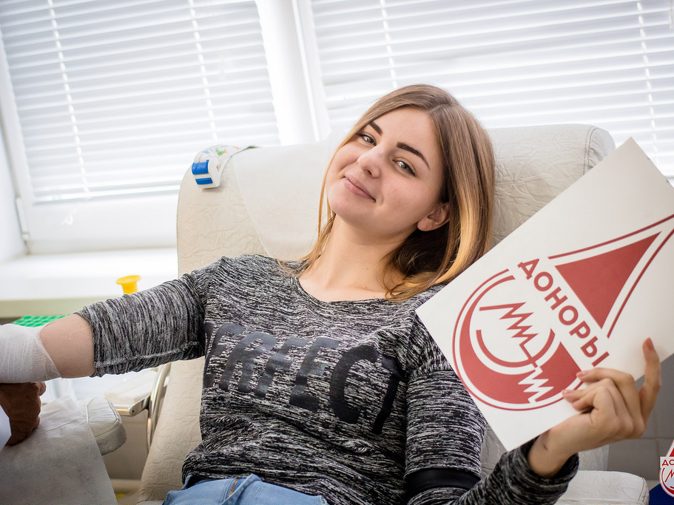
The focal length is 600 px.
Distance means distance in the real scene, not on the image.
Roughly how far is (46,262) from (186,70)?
895 mm

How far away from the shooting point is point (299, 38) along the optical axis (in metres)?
1.96

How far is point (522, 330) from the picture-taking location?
2.29 ft

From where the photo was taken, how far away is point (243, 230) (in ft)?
4.72

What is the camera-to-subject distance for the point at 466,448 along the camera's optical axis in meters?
0.83

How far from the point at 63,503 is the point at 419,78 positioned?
1.49 m

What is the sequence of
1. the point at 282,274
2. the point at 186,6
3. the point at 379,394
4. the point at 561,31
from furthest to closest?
1. the point at 186,6
2. the point at 561,31
3. the point at 282,274
4. the point at 379,394

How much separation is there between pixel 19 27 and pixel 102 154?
567mm

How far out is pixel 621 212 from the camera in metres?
0.68

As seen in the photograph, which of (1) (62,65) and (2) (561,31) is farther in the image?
(1) (62,65)

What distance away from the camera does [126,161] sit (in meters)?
2.26

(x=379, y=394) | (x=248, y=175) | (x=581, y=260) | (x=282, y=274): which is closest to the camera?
(x=581, y=260)

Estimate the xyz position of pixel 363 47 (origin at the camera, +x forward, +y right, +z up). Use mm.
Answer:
(1919, 86, 658)

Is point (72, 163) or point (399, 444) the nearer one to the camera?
point (399, 444)

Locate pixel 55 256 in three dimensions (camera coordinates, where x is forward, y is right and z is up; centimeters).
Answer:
(233, -110, -1)

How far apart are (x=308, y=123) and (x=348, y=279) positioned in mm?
994

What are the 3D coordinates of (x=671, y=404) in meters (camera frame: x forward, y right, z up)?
(1.45, 0.81, -0.37)

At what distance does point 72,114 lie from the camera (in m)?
2.26

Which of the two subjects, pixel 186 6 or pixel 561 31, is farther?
pixel 186 6

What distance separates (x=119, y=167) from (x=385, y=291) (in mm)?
1521

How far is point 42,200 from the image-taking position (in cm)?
236

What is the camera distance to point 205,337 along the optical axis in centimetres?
116

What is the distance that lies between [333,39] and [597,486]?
154 centimetres
